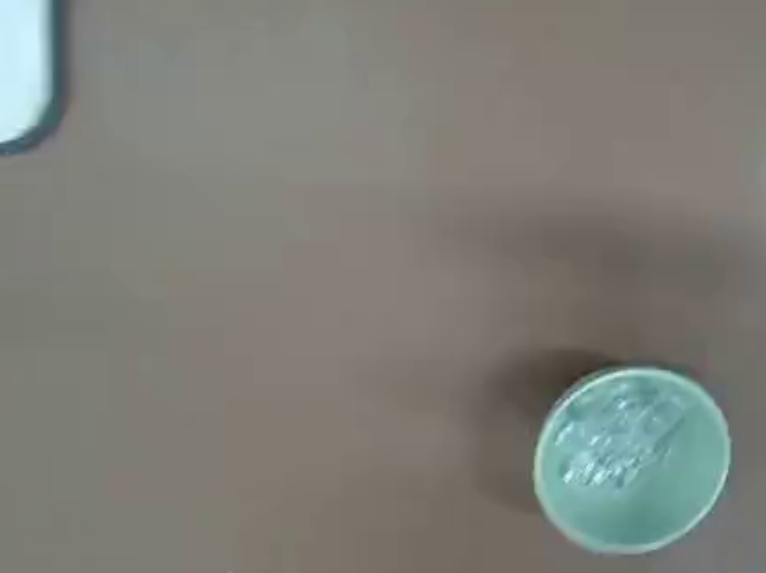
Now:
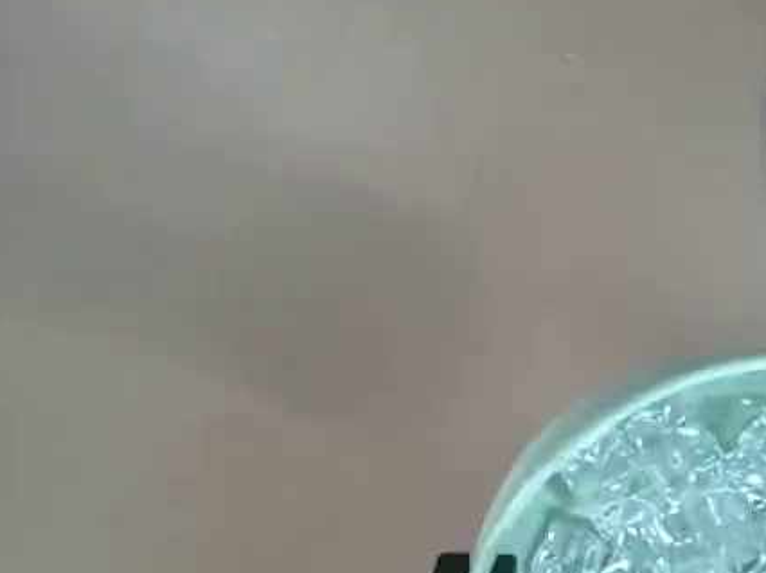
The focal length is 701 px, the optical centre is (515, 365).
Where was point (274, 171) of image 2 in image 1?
[571, 274]
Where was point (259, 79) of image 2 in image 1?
[549, 203]
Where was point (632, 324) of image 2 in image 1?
out of view
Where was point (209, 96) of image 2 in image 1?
[509, 226]
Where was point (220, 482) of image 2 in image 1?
[560, 532]
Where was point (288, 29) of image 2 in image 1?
[567, 158]
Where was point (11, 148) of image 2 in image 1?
[348, 309]
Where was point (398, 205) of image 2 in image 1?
[675, 276]
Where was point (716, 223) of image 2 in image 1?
out of view
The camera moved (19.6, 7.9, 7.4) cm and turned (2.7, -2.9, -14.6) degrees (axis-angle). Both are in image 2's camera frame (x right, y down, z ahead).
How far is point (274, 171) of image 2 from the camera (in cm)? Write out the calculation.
Same point in image 1: (571, 274)
Lens distortion: small
With the camera's turn undone = (571, 274) rotated by (-2.7, 2.9, 14.6) degrees = (623, 328)
Disparity in x = 623 − 274 = 349 px
Pixels from centre = 623 − 515 = 108 px
Depth = (focal length × move right − pixels from centre × move ahead) / disparity = (701 × 19.6 − 108 × 7.4) / 349 = (13739.6 − 799.2) / 349 = 12940.4 / 349 = 37.1 cm
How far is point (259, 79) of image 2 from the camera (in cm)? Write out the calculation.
Same point in image 1: (549, 203)
Lens distortion: small
With the camera's turn undone = (549, 203) rotated by (-2.7, 2.9, 14.6) degrees = (619, 255)
Disparity in x = 619 − 259 = 360 px
Pixels from centre = 619 − 515 = 104 px
Depth = (focal length × move right − pixels from centre × move ahead) / disparity = (701 × 19.6 − 104 × 7.4) / 360 = (13739.6 − 769.6) / 360 = 12970 / 360 = 36.0 cm
